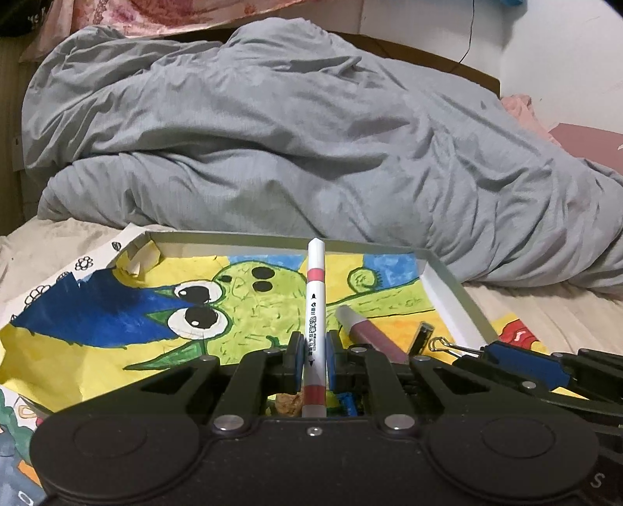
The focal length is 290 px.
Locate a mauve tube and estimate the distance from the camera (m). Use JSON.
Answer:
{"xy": [368, 331], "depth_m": 0.232}

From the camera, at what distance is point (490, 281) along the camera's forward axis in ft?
1.099

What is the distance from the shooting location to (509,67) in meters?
0.881

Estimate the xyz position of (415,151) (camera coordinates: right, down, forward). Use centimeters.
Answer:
(14.2, -16.6, 37.4)

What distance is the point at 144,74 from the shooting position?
0.367 metres

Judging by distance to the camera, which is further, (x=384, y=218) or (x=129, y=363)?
(x=384, y=218)

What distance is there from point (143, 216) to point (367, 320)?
0.363m

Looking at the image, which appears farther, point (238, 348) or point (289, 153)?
point (289, 153)

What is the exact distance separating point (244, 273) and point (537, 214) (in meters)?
0.395

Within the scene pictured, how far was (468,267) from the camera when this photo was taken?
332 mm

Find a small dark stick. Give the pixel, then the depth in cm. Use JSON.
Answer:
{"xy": [423, 336], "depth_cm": 20.6}

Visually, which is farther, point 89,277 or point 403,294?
point 403,294

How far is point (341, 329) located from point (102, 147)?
0.487 meters

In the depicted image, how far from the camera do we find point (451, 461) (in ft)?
0.140

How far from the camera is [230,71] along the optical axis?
361mm

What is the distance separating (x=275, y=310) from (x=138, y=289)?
0.486 feet

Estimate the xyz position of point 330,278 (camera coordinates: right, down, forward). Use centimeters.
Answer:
(1.6, 1.1, 31.5)

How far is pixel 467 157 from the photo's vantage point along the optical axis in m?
0.383

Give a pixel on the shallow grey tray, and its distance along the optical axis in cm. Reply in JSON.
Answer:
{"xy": [448, 288], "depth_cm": 29.4}

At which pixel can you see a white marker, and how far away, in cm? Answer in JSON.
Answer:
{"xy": [314, 311], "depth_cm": 14.7}

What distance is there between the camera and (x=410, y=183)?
1.128ft
